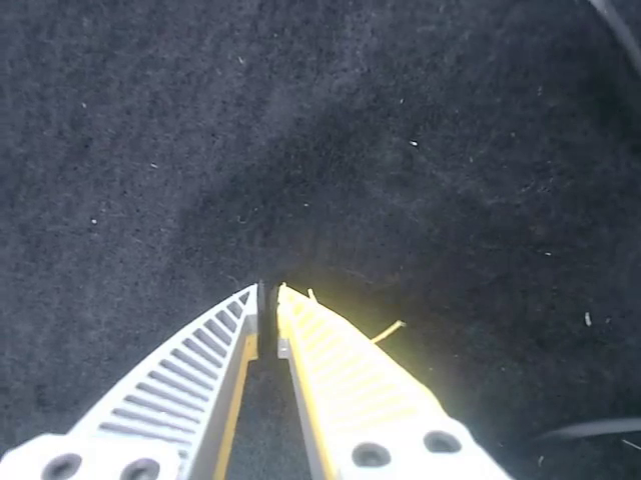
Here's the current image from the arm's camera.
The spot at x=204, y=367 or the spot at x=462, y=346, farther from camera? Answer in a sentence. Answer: For the spot at x=204, y=367 versus the spot at x=462, y=346, the deeper object is the spot at x=462, y=346.
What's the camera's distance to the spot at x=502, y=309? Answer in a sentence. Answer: The camera sees the spot at x=502, y=309 at a depth of 122 mm.
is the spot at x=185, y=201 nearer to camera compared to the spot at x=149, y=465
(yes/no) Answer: no
